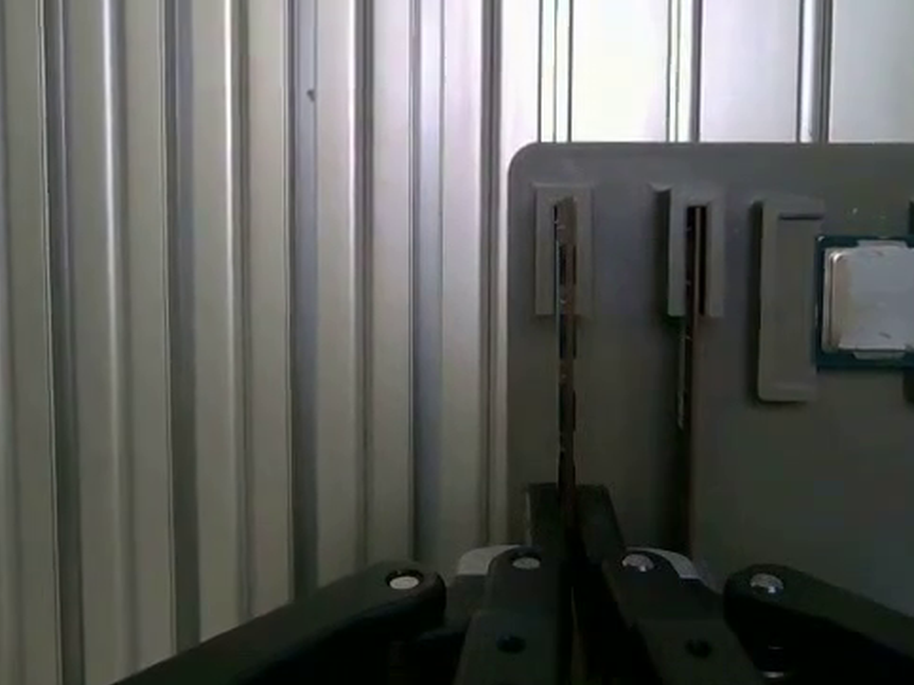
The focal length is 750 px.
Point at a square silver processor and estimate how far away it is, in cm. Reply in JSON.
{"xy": [878, 282], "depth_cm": 20.9}
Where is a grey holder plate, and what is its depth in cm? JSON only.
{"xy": [896, 485], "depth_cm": 22.5}
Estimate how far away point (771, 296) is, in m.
0.21
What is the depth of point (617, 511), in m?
0.23
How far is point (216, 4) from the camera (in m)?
0.23
